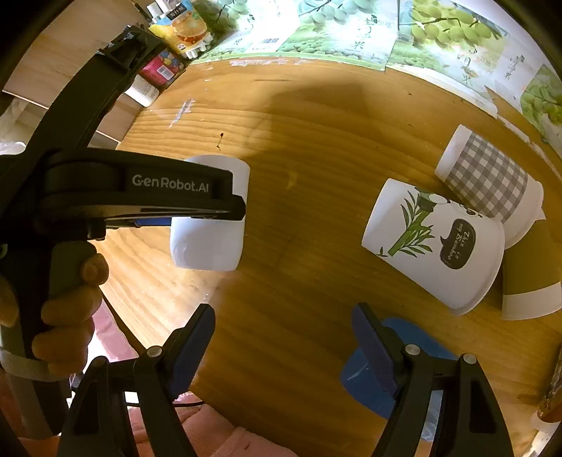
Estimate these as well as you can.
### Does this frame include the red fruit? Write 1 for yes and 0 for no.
0

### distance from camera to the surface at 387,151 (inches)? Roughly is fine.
~6 inches

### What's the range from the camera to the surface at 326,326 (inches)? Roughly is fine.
~6 inches

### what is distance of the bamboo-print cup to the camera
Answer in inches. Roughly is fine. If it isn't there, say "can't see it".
~4 inches

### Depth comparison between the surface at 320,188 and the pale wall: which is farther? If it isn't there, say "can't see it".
can't see it

